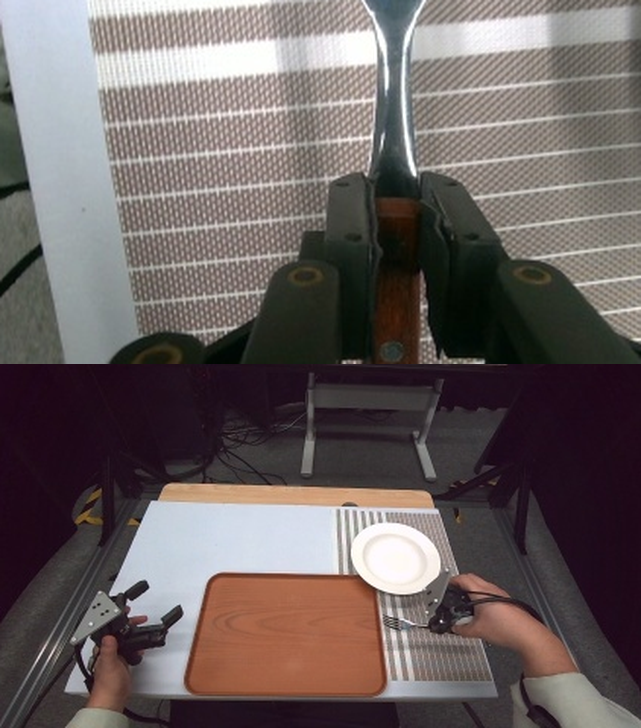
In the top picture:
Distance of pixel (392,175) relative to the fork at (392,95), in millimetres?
That's roughly 20 mm.
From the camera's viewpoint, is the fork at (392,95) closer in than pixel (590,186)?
Yep
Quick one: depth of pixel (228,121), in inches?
5.9 in or so.
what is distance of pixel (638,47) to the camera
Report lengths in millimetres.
143 mm or so.
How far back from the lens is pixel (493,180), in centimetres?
I'd say 15.1 cm.
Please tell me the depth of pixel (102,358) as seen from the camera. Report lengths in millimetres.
The depth is 164 mm.
